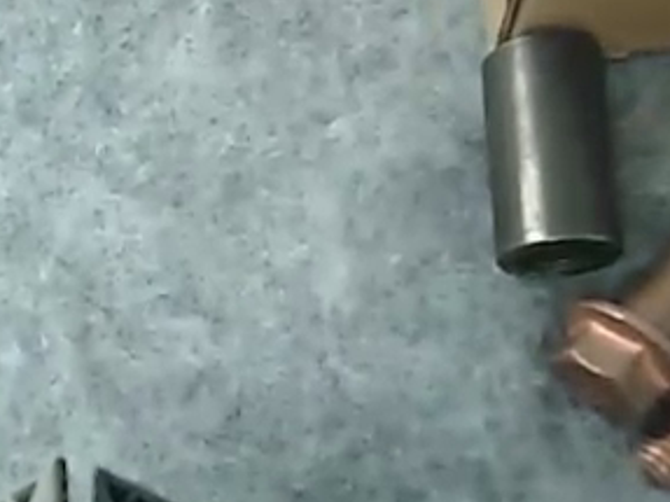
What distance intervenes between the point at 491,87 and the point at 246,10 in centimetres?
4.5

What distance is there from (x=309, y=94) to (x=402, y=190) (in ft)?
0.076

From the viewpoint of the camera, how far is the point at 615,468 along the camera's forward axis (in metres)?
0.157

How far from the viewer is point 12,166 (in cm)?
17.4

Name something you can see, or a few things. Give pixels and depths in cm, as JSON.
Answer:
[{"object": "sleeve", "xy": [545, 150], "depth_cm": 16.1}]

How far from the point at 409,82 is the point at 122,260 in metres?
0.055

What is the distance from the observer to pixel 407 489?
155 mm

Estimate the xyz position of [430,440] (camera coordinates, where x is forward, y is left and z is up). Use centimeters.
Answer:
(15.7, -1.4, -2.8)

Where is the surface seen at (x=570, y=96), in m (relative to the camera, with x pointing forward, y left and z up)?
(0.164, -0.034, 0.022)

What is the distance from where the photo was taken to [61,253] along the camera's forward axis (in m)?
0.169

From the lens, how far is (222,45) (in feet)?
0.596

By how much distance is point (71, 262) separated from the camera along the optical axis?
16.9cm

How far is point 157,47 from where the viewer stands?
7.12 inches

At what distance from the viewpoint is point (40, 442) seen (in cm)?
15.7
